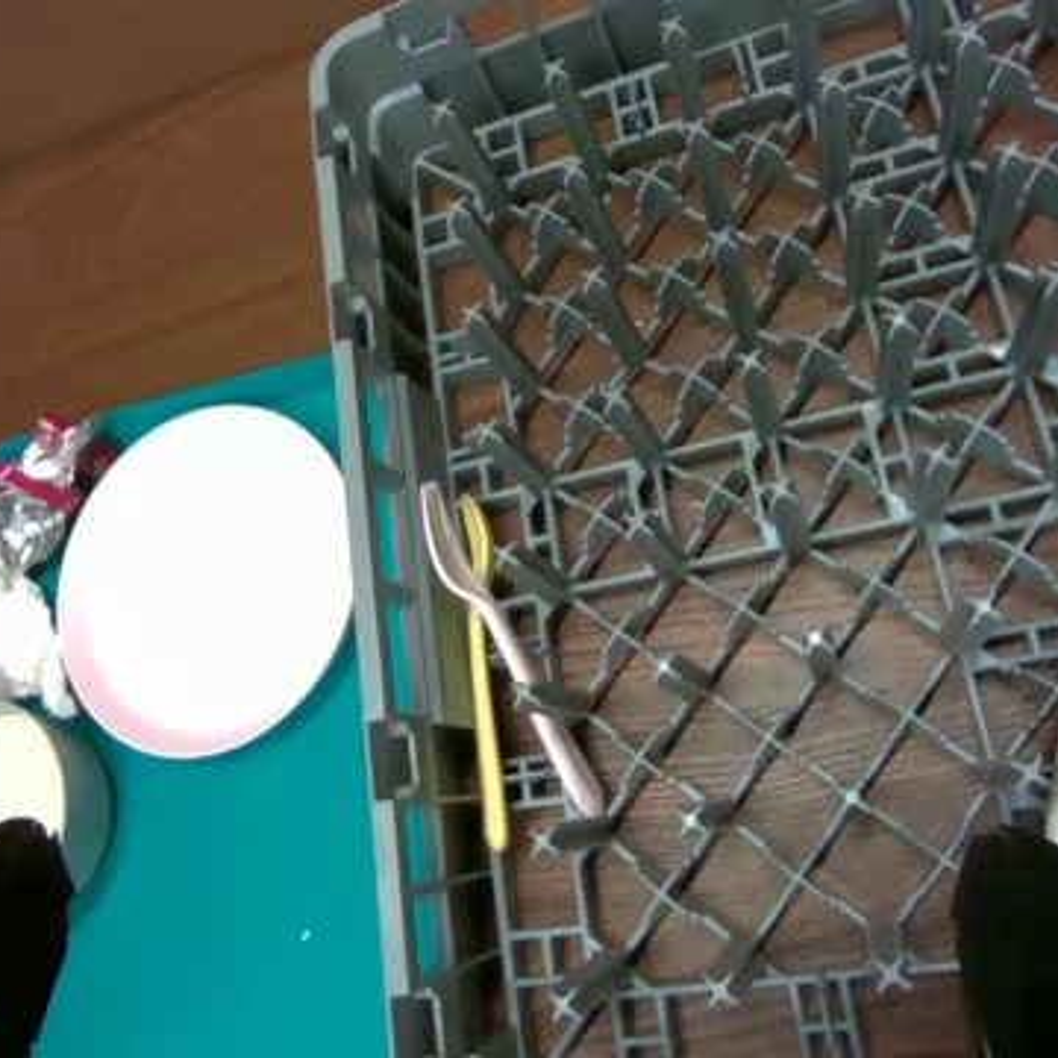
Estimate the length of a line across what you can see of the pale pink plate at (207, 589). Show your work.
Actual span ~ 18.5 cm
Edge pixels: (190, 415), (215, 755)
Apparent span = sqrt((215 - 190)**2 + (755 - 415)**2) = 341 px
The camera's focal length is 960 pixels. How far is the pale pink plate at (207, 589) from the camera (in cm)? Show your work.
Depth = focal length * actual span / apparent span = 960 * 18.5 / 341 = 52.1 cm
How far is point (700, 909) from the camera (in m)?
0.39
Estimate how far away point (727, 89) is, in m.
0.48
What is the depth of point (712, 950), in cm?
38.1
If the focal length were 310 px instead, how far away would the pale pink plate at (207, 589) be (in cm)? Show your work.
Depth = focal length * actual span / apparent span = 310 * 18.5 / 341 = 16.8 cm
